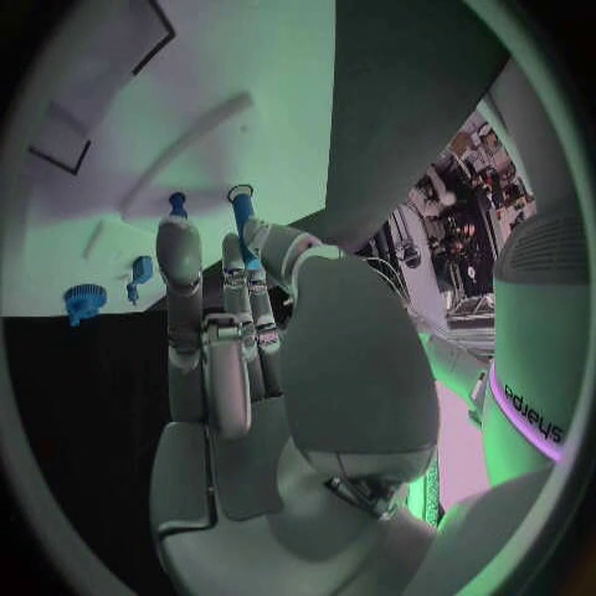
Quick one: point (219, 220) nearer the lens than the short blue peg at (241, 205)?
Nope.
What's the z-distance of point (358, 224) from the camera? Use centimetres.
35 cm.
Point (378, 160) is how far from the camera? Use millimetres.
159 mm.
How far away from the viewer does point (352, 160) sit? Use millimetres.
149 mm.
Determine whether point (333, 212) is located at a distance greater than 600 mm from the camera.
Nope.
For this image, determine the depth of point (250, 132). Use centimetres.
9 cm.
